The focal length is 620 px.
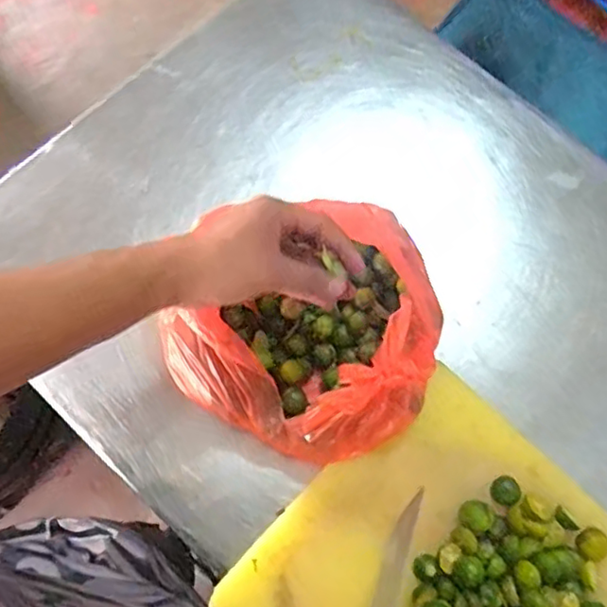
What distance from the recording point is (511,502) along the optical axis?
55.2cm

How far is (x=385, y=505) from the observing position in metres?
0.55

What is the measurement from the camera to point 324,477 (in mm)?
557

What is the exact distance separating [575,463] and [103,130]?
0.59 metres

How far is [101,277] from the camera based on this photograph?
41.5 centimetres

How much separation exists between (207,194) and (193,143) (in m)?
0.06

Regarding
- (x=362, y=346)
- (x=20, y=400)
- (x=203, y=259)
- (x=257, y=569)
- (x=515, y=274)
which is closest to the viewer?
(x=203, y=259)

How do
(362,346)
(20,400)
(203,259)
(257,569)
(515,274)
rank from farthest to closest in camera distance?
(20,400) → (515,274) → (362,346) → (257,569) → (203,259)

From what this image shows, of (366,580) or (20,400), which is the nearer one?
(366,580)

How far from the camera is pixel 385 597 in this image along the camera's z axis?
525 mm

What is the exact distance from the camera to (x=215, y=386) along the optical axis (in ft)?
1.81

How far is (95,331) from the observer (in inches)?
16.84

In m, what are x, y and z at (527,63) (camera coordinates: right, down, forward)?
(0.439, -0.470, 1.222)

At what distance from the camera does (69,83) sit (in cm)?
158.4

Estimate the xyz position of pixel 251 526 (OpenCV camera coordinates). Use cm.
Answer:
(-4.7, 20.0, 56.0)

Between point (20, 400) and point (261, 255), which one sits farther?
point (20, 400)

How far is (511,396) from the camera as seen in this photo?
1.966ft

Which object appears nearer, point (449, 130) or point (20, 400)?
point (449, 130)

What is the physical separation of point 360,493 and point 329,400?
89 millimetres

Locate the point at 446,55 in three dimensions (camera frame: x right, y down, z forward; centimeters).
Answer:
(16.6, -28.7, 72.1)

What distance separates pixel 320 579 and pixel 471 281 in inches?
13.07

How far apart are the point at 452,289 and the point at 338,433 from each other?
20.7cm

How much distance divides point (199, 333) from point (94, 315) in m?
0.14
